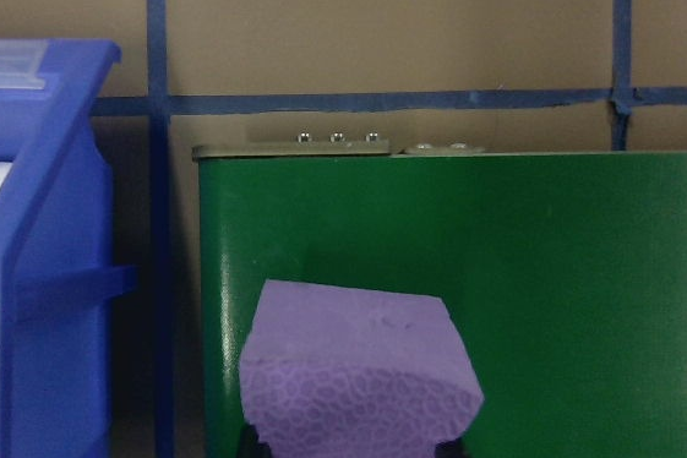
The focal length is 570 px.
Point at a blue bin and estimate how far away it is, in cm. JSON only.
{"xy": [38, 277], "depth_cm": 19.6}
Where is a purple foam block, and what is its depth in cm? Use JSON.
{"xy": [360, 381], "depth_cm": 13.6}
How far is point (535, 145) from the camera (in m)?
0.291
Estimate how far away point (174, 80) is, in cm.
29.0
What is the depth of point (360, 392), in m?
0.137
